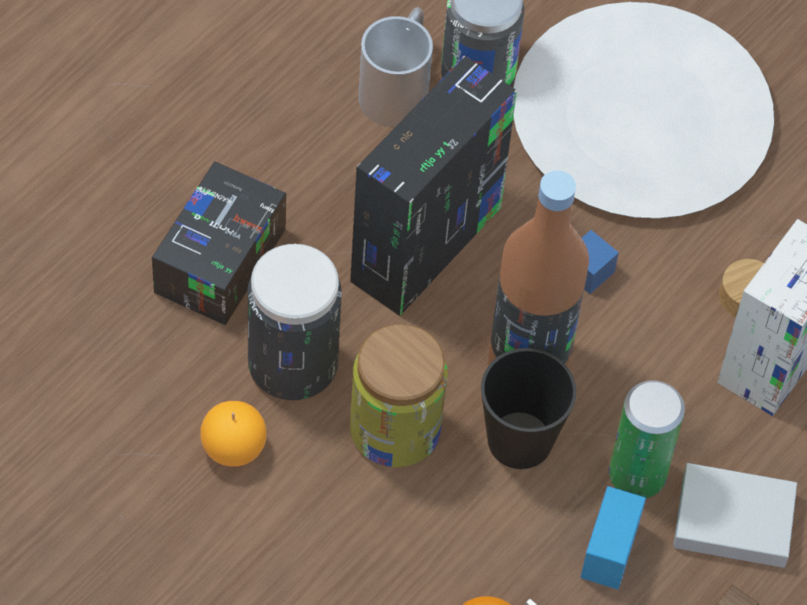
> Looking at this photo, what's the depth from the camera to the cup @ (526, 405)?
approximately 2.56m
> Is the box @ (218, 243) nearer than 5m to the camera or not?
yes
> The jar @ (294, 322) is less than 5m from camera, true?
yes
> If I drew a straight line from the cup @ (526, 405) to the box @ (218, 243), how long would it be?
approximately 0.32m
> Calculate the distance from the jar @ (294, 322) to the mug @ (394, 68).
approximately 0.41m
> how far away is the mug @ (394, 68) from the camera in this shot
approximately 2.76m
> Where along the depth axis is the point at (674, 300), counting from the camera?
approximately 2.65m
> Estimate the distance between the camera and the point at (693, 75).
approximately 2.78m
